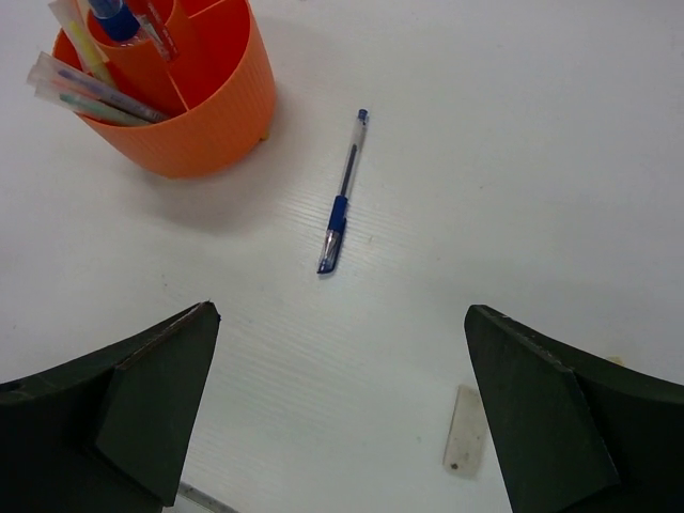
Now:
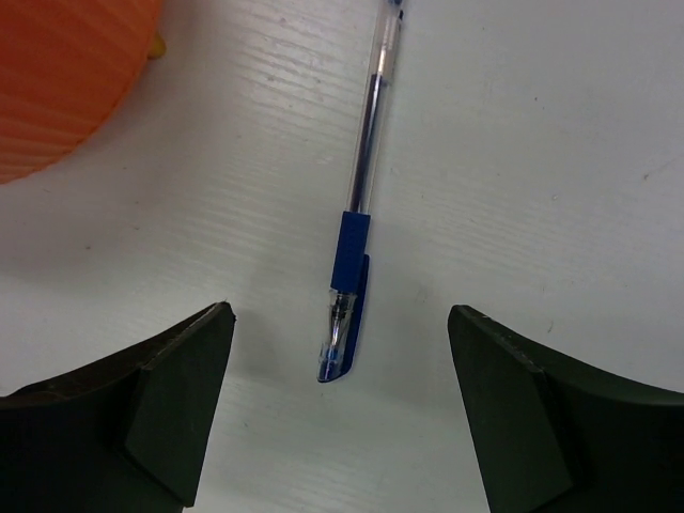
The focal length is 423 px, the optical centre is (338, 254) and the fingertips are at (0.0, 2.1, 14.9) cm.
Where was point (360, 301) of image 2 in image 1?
[341, 236]
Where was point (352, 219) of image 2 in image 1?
[339, 199]
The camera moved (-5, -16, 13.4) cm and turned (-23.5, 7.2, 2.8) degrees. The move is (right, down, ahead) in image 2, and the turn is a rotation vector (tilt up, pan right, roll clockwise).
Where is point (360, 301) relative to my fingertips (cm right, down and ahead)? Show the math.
In image 1: (341, 236)
Lens distortion: small
With the camera's turn undone = (341, 236) rotated by (23.5, -7.2, -2.8) degrees = (279, 48)
Shift in y = 48 - 301 = -253 px
Pixels from centre = 48 - 254 = -206 px
Depth = (focal length × move down - pixels from centre × move ahead) / shift = (423 × (-16) - (-206) × 13.4) / (-253) = (-6768 - (-2760.4)) / (-253) = -4007.6 / (-253) = 15.8 cm
Right of the camera = (x - centre x) × depth / focal length = (360 - 338) × 15.8 / 423 = 0.8 cm
Down from the camera = (y - centre y) × depth / focal length = (301 - 254) × 15.8 / 423 = 1.8 cm
Offset = (right, down, depth) - fingertips = (0.8, 1.8, 15.8) - (0.0, 2.1, 14.9) = (0.8, -0.3, 0.9) cm
If I closed now, would that point be between the fingertips? maybe
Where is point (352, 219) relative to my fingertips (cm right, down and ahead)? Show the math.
In image 1: (339, 199)
Lens distortion: small
With the camera's turn undone = (339, 199) rotated by (23.5, -7.2, -2.8) degrees = (273, 1)
Shift in y = 1 - 219 = -218 px
Pixels from centre = 1 - 254 = -253 px
Depth = (focal length × move down - pixels from centre × move ahead) / shift = (423 × (-16) - (-253) × 13.4) / (-218) = (-6768 - (-3390.2)) / (-218) = -3377.8 / (-218) = 15.5 cm
Right of the camera = (x - centre x) × depth / focal length = (352 - 338) × 15.5 / 423 = 0.5 cm
Down from the camera = (y - centre y) × depth / focal length = (219 - 254) × 15.5 / 423 = -1.3 cm
Offset = (right, down, depth) - fingertips = (0.5, -1.3, 15.5) - (0.0, 2.1, 14.9) = (0.5, -3.4, 0.6) cm
If I closed now, would that point be between the fingertips? no
